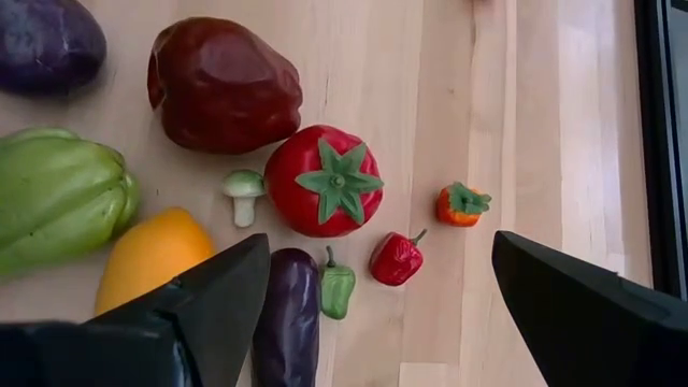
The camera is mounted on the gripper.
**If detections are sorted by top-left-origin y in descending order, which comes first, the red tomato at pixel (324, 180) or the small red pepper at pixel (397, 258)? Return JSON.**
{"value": "the small red pepper"}

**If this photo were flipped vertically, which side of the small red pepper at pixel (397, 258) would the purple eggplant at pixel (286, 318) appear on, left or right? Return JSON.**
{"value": "left"}

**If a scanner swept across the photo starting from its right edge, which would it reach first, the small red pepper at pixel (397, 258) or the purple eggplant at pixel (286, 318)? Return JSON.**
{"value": "the small red pepper"}

